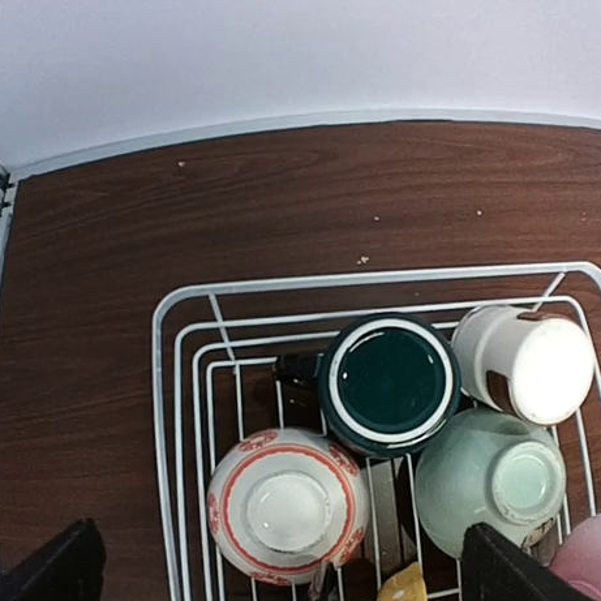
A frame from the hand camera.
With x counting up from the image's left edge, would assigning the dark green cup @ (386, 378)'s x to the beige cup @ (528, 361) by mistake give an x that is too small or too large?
Too small.
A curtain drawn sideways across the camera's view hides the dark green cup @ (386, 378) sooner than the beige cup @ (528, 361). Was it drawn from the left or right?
Left.
